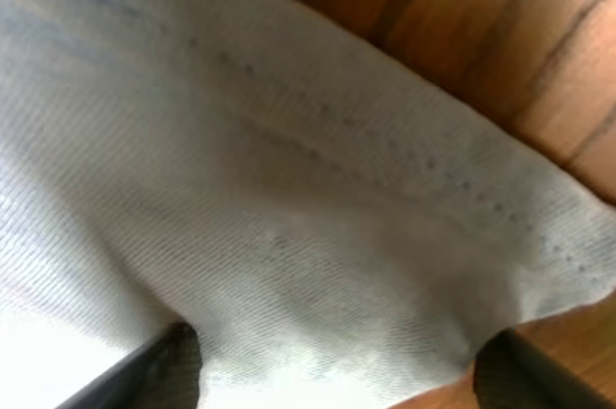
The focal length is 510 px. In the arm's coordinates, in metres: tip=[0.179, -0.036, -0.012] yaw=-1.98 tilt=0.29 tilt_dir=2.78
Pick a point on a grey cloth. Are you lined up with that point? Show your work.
Grey cloth: at (149, 157)
Where the gripper would land: (335, 345)
Error right in the image ≈ -0.026 m
Error up in the image ≈ 0.044 m
Image right, in the arm's axes = (cos(yaw), sin(yaw)) = (cos(-1.98), sin(-1.98)) = (-0.398, -0.917)
Image up, in the arm's axes = (-sin(yaw), cos(yaw)) = (0.917, -0.398)
Move = error right * image right + error up * image up = -0.026 * (-0.398, -0.917) + 0.044 * (0.917, -0.398) = (0.051, 0.006) m
Goal = tip + move = (0.179, -0.036) + (0.051, 0.006) = (0.230, -0.030) m
Distance to move = sqrt(0.051^2 + 0.006^2) = 0.051 m
Lined up (within 0.02 m)? 0.051 >= 0.02, so no
